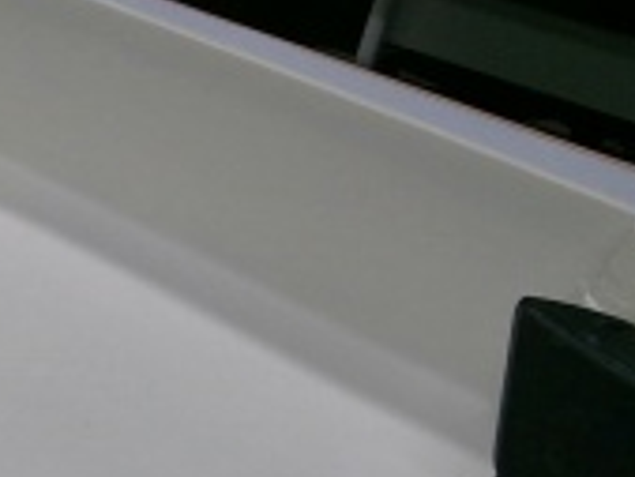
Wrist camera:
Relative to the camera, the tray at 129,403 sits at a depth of ten inches.
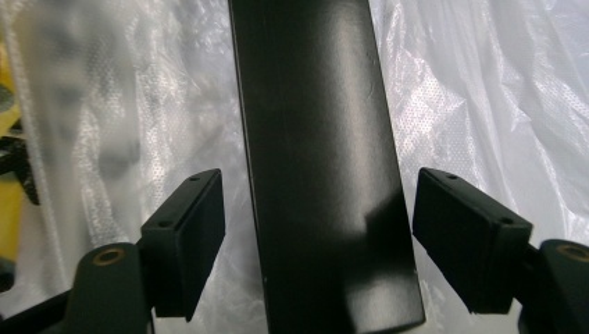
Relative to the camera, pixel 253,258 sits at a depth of five inches.
